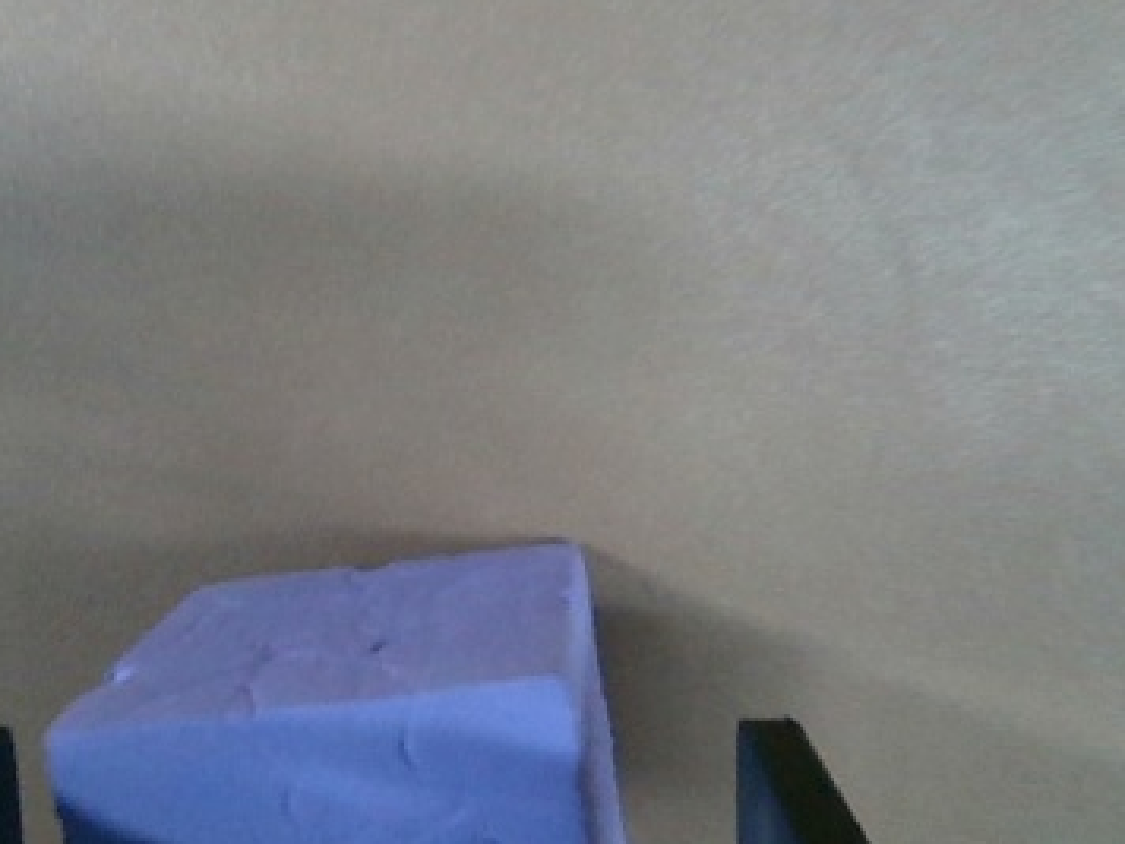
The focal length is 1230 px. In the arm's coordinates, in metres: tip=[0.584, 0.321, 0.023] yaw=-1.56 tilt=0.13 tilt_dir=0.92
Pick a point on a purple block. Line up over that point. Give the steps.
Purple block: pixel (339, 782)
Where the gripper would land: (382, 741)
Offset right in the image ≈ 0.002 m
Offset up in the image ≈ 0.011 m, ignoring height (the point only appears below the landing spot because of the viewpoint)
Image right, in the arm's axes = (cos(yaw), sin(yaw)) = (cos(-1.56), sin(-1.56)) = (0.011, -1.000)
Image up, in the arm's axes = (-sin(yaw), cos(yaw)) = (1.000, 0.011)
Move = offset right × image right + offset up × image up = 0.002 × (0.011, -1.000) + 0.011 × (1.000, 0.011) = (0.011, -0.002) m
Goal = tip + move = (0.584, 0.321) + (0.011, -0.002) = (0.595, 0.319) m
Length of the move = √(0.011² + (-0.002)²) = 0.011 m
Lined up before moving (within 0.02 m)? 0.011 < 0.02, so yes
